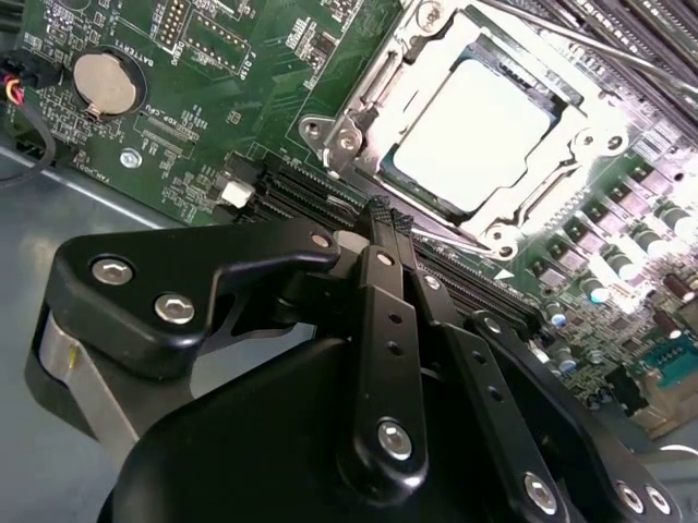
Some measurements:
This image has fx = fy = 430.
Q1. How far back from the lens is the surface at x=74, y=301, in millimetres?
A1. 68 millimetres

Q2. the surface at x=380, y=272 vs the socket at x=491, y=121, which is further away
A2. the socket at x=491, y=121

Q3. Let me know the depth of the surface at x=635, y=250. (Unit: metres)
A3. 0.179 metres

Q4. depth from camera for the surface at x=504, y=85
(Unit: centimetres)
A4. 13.7 centimetres

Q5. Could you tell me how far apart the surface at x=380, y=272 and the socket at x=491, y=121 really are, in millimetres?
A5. 71 millimetres

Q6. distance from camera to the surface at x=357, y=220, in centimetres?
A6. 15.8 centimetres

